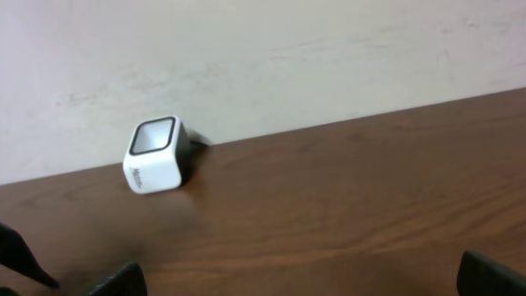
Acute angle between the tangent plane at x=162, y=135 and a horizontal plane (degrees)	20
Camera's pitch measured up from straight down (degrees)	65
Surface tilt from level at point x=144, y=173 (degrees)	87
